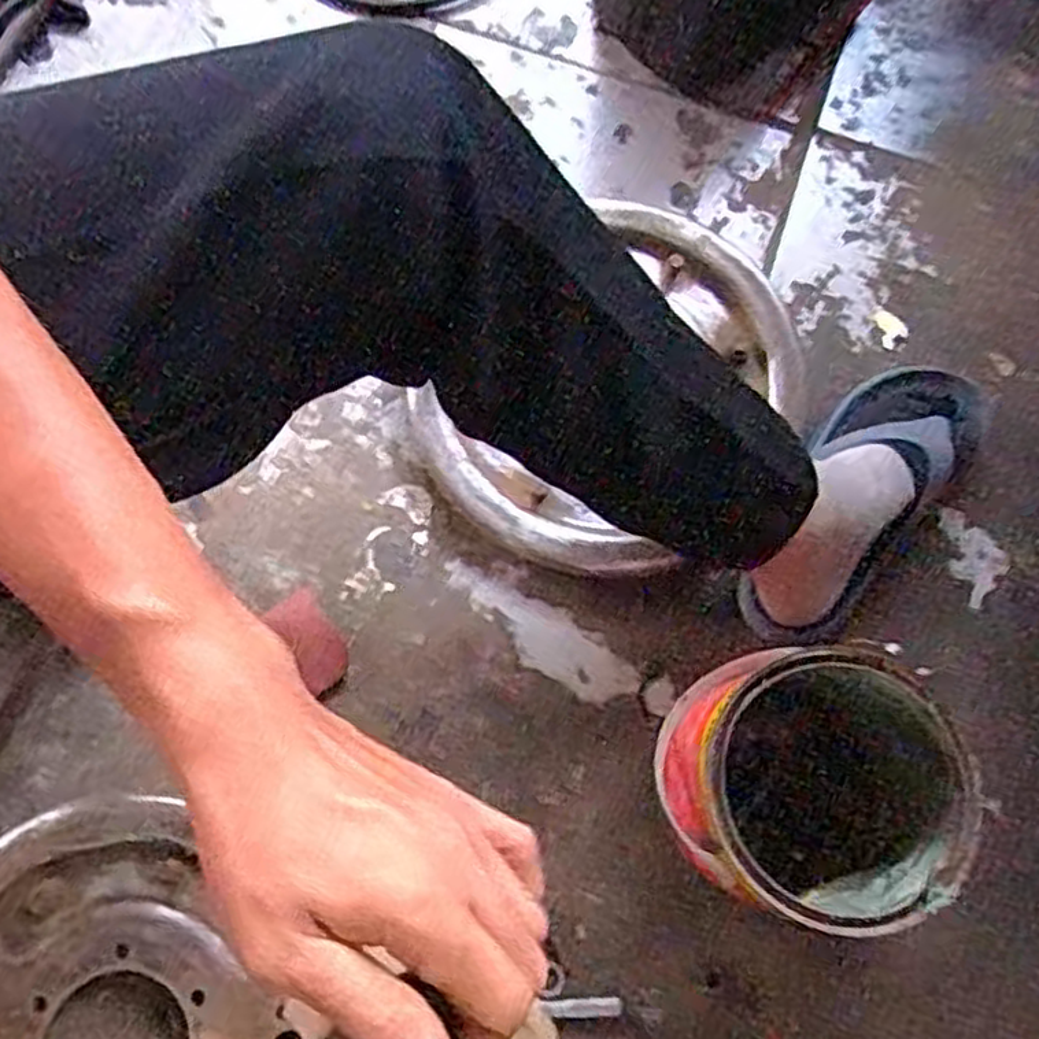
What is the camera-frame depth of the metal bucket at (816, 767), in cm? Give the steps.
Edges: (654, 786), (981, 786)
True span parallel to the image plane ≈ 20.6 cm
Apparent span = 981 - 654 = 327 px
Focal length ≈ 910 px
Distance from the camera = focal length * true span / apparent span = 910 * 20.6 / 327 = 57.3 cm
